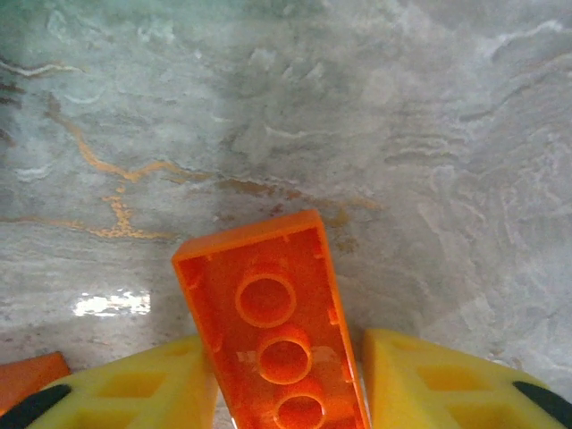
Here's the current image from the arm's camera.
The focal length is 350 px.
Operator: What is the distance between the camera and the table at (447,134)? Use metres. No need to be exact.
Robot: 0.08 metres
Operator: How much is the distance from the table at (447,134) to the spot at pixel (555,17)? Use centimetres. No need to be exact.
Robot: 3 centimetres
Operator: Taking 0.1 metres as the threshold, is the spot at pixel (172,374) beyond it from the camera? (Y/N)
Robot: N
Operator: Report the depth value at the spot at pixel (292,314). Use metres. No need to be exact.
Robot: 0.08 metres
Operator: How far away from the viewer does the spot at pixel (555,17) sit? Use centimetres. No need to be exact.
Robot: 7 centimetres
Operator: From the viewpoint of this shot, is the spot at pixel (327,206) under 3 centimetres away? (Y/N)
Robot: N
